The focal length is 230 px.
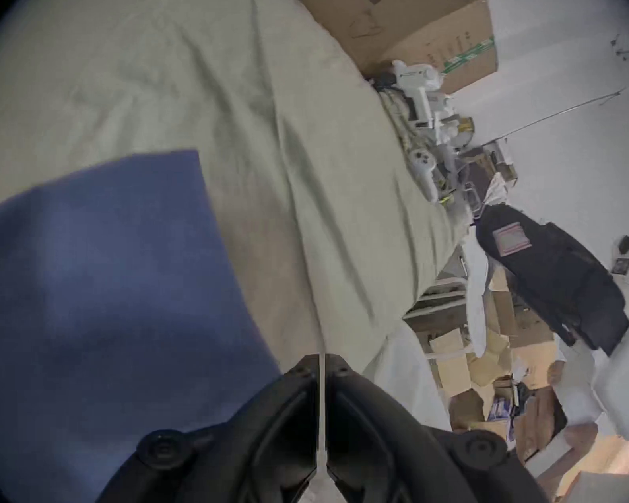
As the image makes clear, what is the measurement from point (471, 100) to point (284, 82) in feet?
9.244

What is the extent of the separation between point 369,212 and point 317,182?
0.292 ft

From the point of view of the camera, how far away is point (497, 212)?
10.9 centimetres

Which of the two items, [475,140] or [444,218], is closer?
[444,218]

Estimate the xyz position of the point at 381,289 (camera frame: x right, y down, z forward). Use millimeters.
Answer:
(78, 44, 254)

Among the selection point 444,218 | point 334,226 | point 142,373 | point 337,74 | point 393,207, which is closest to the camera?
point 142,373

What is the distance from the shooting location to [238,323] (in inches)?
5.45

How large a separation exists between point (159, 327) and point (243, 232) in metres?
0.088

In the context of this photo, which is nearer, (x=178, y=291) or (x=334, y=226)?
(x=178, y=291)

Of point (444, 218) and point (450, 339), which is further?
point (450, 339)

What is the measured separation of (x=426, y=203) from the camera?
18.44 inches

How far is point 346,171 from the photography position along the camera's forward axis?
277mm

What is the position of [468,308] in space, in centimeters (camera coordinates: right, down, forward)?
(50.4, 18.1, 61.0)

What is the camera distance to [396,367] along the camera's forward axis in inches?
9.02

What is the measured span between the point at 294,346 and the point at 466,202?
0.616 metres

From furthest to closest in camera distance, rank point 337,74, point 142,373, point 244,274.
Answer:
point 337,74
point 244,274
point 142,373

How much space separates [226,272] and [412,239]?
0.300 meters

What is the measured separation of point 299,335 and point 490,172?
8.286ft

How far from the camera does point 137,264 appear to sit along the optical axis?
107 mm

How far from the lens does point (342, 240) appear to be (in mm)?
230

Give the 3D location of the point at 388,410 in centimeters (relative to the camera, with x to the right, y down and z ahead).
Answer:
(2.4, 5.2, 5.9)

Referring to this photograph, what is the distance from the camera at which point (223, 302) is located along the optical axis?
0.136m

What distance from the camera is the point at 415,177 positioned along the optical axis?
47.3 cm
